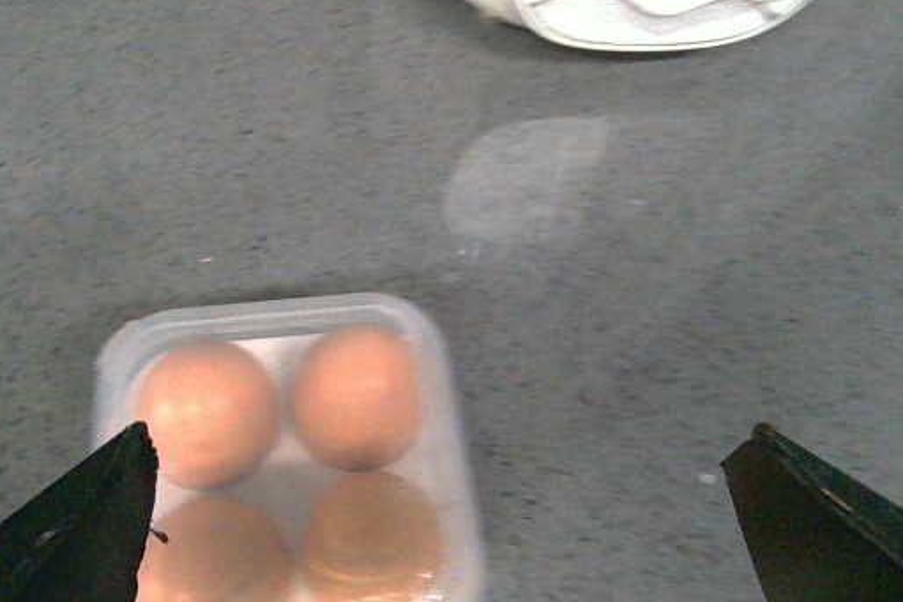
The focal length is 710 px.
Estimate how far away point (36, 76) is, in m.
0.32
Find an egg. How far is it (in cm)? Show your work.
Position in the image: (209, 396)
Edge pixels: (182, 347), (239, 477)
Apparent size = sqrt((239 - 182)**2 + (477 - 347)**2) = 142 px
Physical size ~ 3.9 cm
Distance from the camera = focal length * physical size / apparent size = 710 * 3.9 / 142 = 19.5 cm
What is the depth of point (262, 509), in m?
0.19
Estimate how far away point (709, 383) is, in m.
0.28
